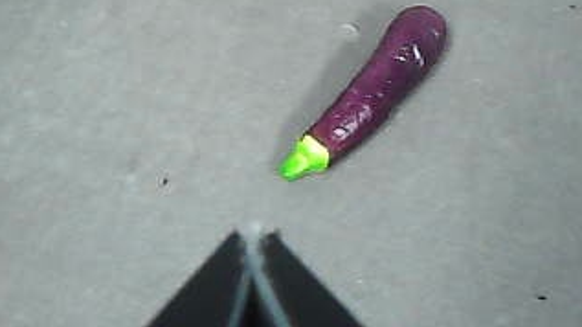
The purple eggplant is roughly 35 millimeters across.
